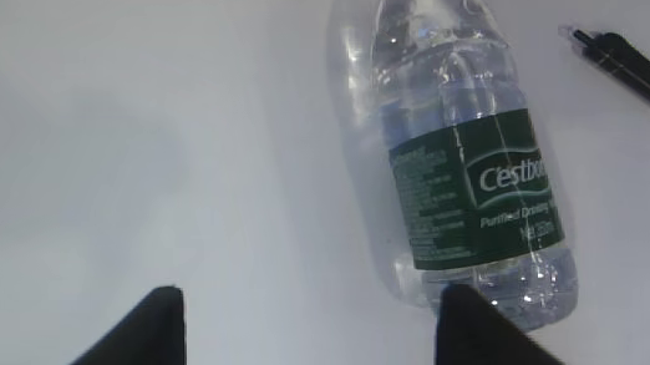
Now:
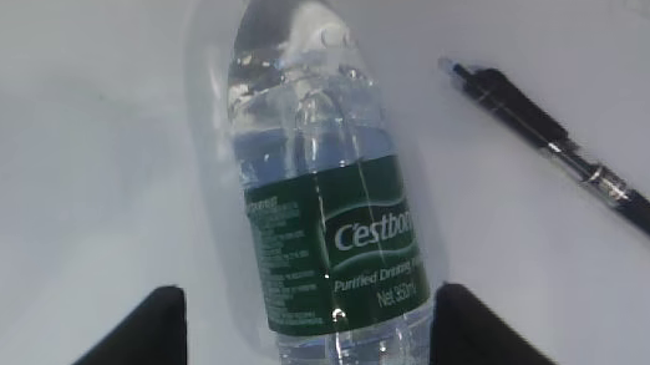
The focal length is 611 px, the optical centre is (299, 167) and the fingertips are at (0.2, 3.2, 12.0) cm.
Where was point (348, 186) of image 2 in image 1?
[487, 135]
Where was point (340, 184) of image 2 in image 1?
[480, 134]
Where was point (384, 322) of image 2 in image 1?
[525, 254]
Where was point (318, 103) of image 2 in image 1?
[456, 65]
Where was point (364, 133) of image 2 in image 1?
[499, 89]
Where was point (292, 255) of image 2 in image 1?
[440, 198]
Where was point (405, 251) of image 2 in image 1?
[542, 193]
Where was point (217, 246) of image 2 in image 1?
[360, 203]
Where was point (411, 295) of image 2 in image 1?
[550, 232]
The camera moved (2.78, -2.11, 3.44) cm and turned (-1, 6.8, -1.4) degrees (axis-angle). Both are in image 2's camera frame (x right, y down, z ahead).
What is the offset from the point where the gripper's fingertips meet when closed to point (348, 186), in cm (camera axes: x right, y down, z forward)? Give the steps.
Same point in image 1: (487, 135)
Lens distortion: small
Corrected for the turn = (487, 135) rotated by (1, -6.8, 1.4) degrees = (411, 129)
Disparity in x = 411 - 348 = 63 px
Pixels from centre = 411 - 299 = 112 px
Depth = (focal length * move right - pixels from centre * move ahead) / disparity = (611 * 2.78 - 112 * 3.44) / 63 = (1698.58 - 385.28) / 63 = 1313.3 / 63 = 20.8 cm
Right of the camera = (x - centre x) * depth / focal length = (348 - 299) * 20.8 / 611 = 1.7 cm
Down from the camera = (y - centre y) * depth / focal length = (186 - 167) * 20.8 / 611 = 0.6 cm
From the fingertips = (right, down, depth) - fingertips = (1.7, 0.6, 20.8) - (0.2, 3.2, 12.0) = (1.5, -2.6, 8.8) cm
Is that point where the fingertips would close? no
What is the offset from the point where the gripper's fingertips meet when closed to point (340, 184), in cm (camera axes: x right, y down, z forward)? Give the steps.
Same point in image 1: (480, 134)
Lens distortion: small
Corrected for the turn = (480, 134) rotated by (1, -6.8, 1.4) degrees = (404, 128)
Disparity in x = 404 - 340 = 64 px
Pixels from centre = 404 - 299 = 105 px
Depth = (focal length * move right - pixels from centre * move ahead) / disparity = (611 * 2.78 - 105 * 3.44) / 64 = (1698.58 - 361.2) / 64 = 1337.38 / 64 = 20.9 cm
Right of the camera = (x - centre x) * depth / focal length = (340 - 299) * 20.9 / 611 = 1.4 cm
Down from the camera = (y - centre y) * depth / focal length = (184 - 167) * 20.9 / 611 = 0.6 cm
From the fingertips = (right, down, depth) - fingertips = (1.4, 0.6, 20.9) - (0.2, 3.2, 12.0) = (1.2, -2.6, 8.9) cm
Is that point where the fingertips would close? no
